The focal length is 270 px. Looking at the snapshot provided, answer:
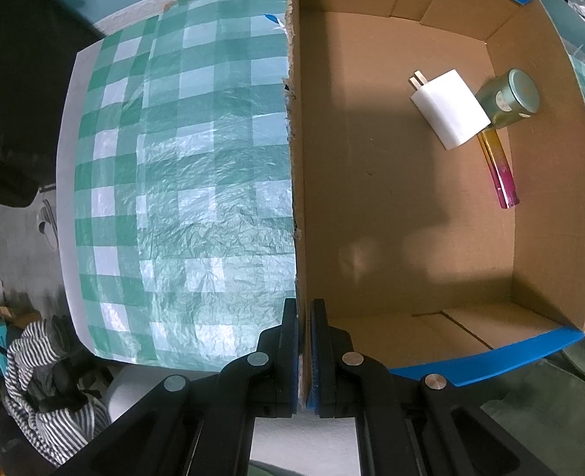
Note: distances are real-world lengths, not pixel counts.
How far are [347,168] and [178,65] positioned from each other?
0.195 metres

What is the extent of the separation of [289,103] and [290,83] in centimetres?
1.0

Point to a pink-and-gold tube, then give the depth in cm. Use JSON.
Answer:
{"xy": [499, 171], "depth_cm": 19.5}

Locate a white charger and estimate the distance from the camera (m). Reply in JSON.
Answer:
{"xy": [449, 112], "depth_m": 0.174}

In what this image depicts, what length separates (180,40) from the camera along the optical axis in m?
0.206

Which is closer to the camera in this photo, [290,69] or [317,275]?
[290,69]

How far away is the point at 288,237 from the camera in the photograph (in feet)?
0.721

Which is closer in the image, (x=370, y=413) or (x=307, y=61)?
(x=370, y=413)

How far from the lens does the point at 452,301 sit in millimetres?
215

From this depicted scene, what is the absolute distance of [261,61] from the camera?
207 mm

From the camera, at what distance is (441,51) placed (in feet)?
0.640

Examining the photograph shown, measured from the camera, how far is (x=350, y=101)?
0.205m

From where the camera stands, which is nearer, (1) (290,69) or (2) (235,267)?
(1) (290,69)

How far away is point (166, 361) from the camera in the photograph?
23.2 cm

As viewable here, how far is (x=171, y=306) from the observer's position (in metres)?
0.228

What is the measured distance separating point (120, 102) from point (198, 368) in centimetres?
28.4

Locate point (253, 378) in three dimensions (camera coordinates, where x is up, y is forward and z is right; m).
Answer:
(-0.042, 0.073, -0.012)

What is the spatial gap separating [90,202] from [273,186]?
198mm

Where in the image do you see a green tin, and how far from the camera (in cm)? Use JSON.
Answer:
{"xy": [511, 99], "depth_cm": 14.4}

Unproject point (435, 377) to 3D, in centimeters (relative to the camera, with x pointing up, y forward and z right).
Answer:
(-4.3, 6.6, 4.3)
